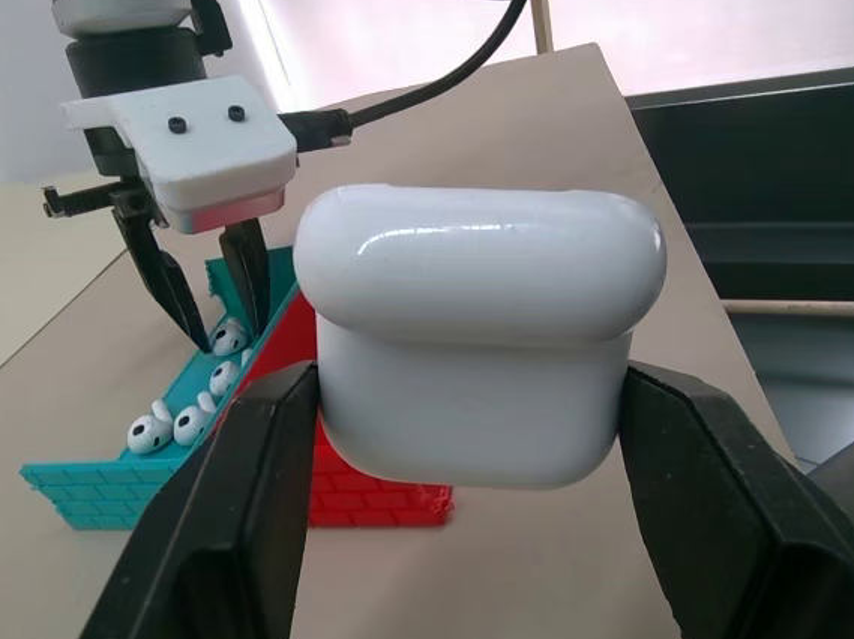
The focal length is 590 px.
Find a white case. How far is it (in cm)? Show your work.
Pixel: (476, 351)
Endpoints: (316, 334), (629, 341)
Size in pixels = √((629 - 316)² + (341 - 334)²) = 313 px
Real size ≈ 4.8 cm
Distance from the camera = focal length × real size / size in pixels = 590 × 4.8 / 313 = 9.0 cm
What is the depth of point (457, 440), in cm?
9.5
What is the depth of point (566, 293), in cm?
7.7
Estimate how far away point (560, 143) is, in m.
0.406
